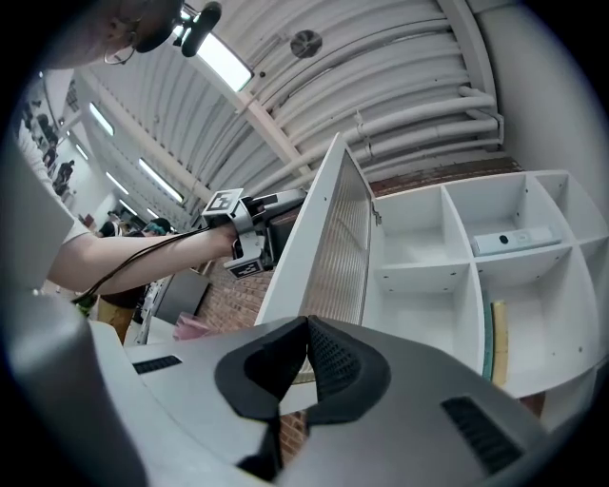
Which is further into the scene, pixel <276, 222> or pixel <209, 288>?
pixel <209, 288>
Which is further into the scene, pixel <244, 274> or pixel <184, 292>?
pixel <184, 292>
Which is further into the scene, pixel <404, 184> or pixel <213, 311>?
pixel <213, 311>
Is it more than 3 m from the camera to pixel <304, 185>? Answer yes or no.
no
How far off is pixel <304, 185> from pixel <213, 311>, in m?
around 1.87 m
